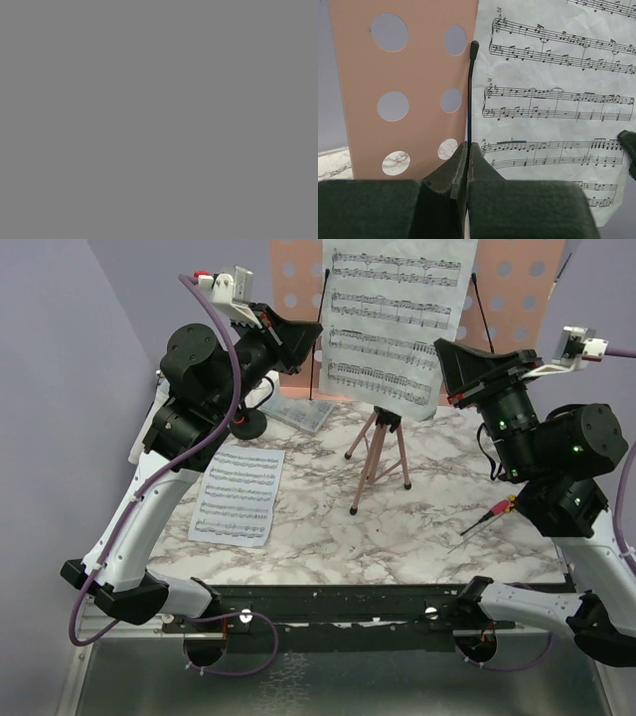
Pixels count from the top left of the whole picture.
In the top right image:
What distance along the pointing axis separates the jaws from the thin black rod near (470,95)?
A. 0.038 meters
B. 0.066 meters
A.
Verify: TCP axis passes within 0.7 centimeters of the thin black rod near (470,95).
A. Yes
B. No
B.
